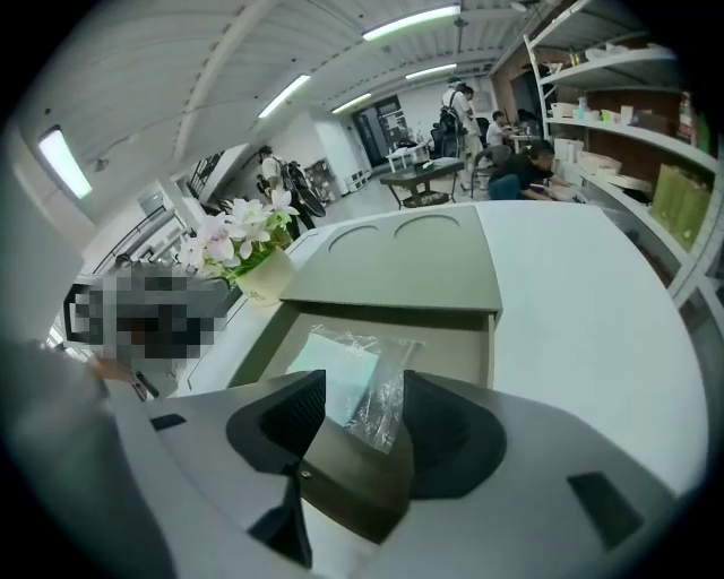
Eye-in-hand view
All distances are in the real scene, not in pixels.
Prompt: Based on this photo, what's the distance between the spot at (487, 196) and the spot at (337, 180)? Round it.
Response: 3.9 m

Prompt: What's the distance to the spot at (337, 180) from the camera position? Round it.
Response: 4.3 m

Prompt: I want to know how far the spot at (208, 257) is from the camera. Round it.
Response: 0.2 m

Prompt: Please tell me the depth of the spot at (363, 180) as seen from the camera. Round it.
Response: 4.9 m

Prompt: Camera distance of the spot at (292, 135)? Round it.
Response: 3.5 m

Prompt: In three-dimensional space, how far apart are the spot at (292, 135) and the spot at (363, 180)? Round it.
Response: 2.5 m

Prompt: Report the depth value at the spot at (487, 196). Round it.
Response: 1.9 m

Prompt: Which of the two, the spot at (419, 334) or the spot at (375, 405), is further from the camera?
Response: the spot at (419, 334)

